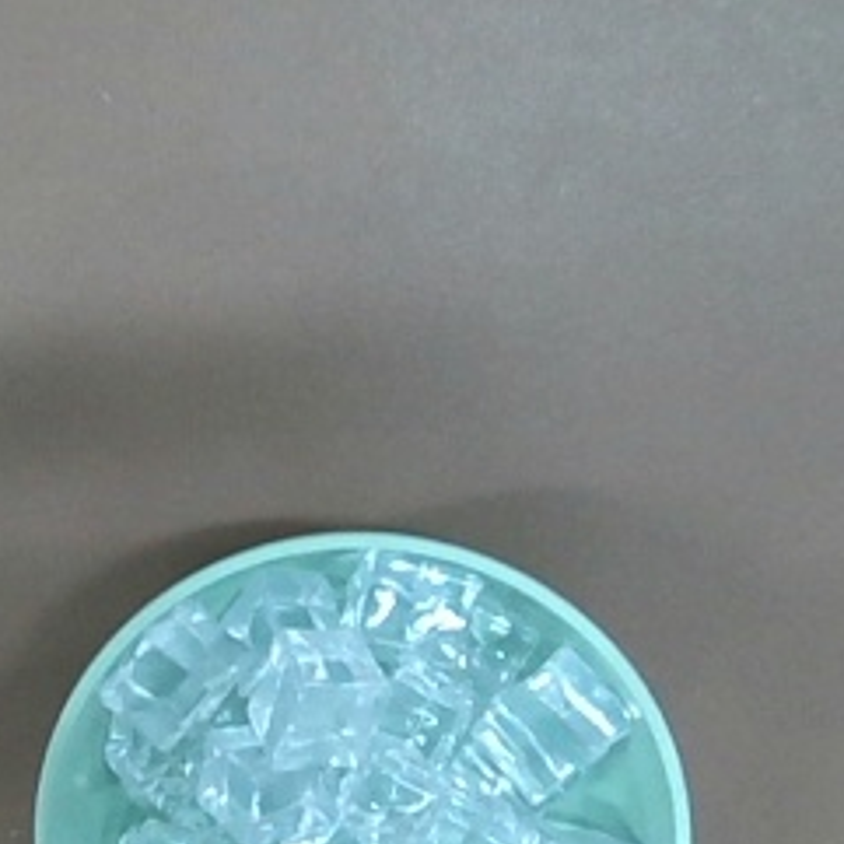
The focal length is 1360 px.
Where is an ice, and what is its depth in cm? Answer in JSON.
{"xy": [548, 726], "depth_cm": 28.4}
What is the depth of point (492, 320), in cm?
30.9
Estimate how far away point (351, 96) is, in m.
0.302
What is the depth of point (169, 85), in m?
0.304
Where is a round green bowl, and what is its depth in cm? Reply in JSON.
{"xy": [632, 796], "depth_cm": 28.1}
